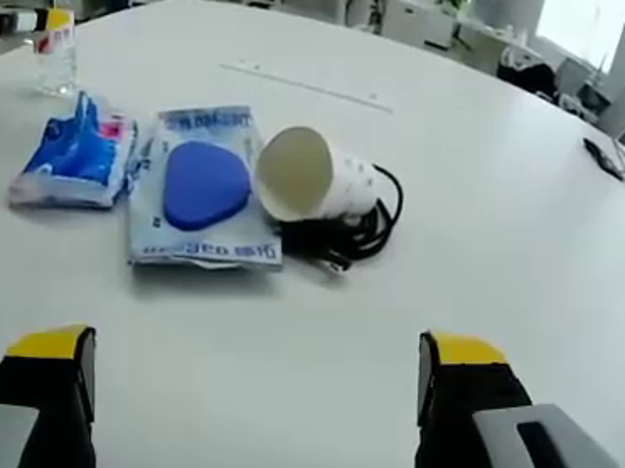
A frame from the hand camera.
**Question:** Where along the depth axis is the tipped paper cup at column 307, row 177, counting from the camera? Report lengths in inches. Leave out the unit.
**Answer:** 9.5

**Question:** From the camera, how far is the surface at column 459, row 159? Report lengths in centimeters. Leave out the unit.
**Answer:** 45.9

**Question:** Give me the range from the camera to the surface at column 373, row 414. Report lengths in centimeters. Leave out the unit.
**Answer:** 19.5

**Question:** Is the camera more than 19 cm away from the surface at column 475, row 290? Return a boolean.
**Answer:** True

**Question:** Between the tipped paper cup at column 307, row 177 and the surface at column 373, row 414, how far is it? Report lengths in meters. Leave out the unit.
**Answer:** 0.162

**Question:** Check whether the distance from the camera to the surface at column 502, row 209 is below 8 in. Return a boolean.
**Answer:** False

